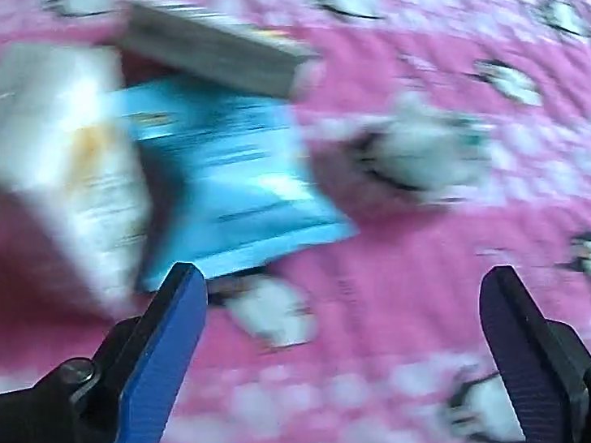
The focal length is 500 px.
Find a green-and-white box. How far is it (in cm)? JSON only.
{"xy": [212, 50], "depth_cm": 24.0}
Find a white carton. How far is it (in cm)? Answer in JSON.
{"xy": [66, 160], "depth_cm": 11.8}
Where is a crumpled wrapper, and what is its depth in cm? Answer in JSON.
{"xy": [415, 152], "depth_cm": 24.9}
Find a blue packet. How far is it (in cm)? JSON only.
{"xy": [236, 184], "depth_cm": 19.8}
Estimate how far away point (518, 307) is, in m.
0.095
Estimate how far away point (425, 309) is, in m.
0.229
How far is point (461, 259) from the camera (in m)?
0.247
